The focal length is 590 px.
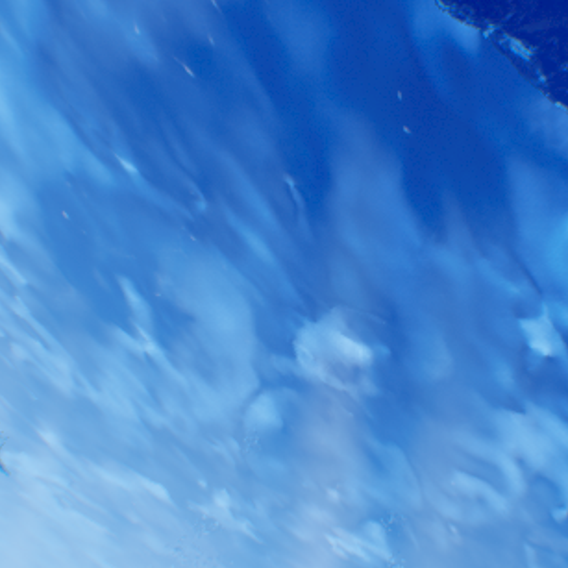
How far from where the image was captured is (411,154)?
376 inches

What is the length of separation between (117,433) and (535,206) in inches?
706

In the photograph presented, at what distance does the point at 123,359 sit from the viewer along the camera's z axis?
726 inches

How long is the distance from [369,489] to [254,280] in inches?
304

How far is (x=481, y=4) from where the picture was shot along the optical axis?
6.24 metres

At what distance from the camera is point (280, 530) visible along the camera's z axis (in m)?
21.6

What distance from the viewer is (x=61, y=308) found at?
710 inches

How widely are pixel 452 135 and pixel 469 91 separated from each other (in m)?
0.75

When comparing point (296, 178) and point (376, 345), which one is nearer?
point (296, 178)

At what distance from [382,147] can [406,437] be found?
7.90 meters

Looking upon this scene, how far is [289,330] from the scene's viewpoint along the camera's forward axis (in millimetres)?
13897

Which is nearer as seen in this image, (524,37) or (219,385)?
(524,37)

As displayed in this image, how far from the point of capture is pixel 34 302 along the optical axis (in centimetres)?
1857

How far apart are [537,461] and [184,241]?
943 centimetres

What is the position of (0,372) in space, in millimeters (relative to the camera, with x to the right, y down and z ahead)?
(-10498, 3399, 23348)

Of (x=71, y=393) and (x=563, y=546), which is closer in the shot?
(x=563, y=546)

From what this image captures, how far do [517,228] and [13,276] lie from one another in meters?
14.5

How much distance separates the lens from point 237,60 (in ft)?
32.8

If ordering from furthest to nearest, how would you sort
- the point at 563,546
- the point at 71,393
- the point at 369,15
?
1. the point at 71,393
2. the point at 563,546
3. the point at 369,15

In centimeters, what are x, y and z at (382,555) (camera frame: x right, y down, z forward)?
(335, 914, 1931)

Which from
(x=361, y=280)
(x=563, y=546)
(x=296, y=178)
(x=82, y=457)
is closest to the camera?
(x=296, y=178)

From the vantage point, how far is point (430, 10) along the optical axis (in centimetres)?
807

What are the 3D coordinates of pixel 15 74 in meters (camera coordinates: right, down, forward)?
(-5.32, -4.18, 12.67)
